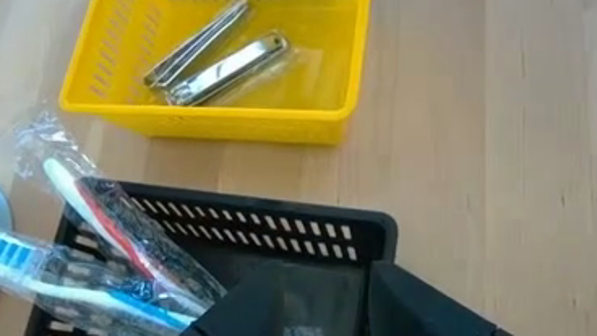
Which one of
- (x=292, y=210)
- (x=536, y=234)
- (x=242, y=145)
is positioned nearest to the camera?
(x=292, y=210)

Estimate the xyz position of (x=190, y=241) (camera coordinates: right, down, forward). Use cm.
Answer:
(-5.8, 3.9, 27.7)

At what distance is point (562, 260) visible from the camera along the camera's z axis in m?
0.239

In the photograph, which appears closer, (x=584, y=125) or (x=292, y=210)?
(x=292, y=210)

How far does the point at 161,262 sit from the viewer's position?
234 millimetres

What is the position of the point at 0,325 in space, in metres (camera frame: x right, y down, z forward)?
(-0.172, 0.091, 0.291)

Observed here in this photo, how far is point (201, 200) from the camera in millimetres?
230

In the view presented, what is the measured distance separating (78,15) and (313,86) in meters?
0.187

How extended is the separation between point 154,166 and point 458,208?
0.557 ft

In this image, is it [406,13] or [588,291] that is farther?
[406,13]

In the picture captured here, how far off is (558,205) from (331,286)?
0.112m

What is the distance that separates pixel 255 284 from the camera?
0.090 metres

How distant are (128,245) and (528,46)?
0.224m

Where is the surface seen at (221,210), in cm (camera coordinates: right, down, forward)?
(-3.5, 1.9, 23.3)

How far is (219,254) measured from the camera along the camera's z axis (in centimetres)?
27.4

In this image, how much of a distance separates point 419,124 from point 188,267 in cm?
13.8

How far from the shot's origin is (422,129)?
0.276 meters

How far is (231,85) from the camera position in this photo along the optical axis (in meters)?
0.304

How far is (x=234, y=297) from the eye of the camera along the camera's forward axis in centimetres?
8.4

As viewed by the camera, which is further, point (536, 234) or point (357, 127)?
point (357, 127)

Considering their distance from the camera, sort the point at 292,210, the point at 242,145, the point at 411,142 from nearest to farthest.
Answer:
1. the point at 292,210
2. the point at 411,142
3. the point at 242,145

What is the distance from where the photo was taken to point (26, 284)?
0.732ft

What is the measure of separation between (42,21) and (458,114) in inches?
11.48
